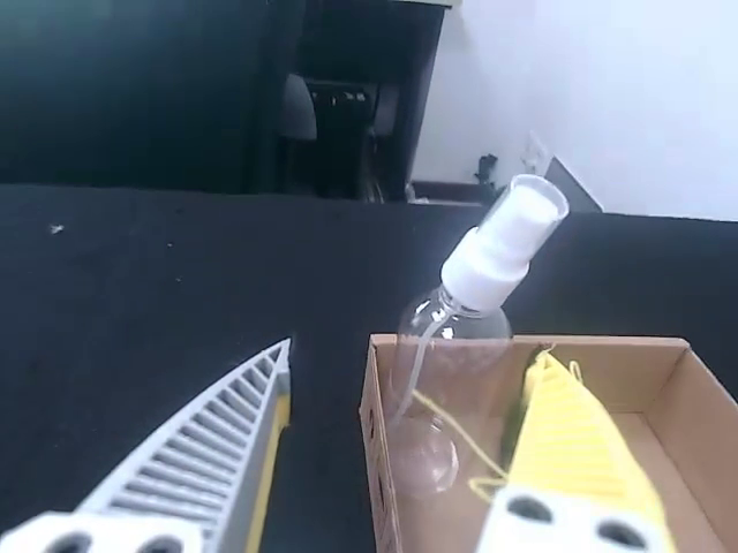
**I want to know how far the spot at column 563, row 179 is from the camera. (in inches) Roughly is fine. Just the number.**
46

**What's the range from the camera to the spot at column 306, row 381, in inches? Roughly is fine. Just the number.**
12

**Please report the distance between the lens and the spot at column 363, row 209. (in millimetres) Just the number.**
459

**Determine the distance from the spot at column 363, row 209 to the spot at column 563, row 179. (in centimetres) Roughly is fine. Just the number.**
86

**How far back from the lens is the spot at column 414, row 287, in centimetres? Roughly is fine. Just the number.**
38

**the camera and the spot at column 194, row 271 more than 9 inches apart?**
yes

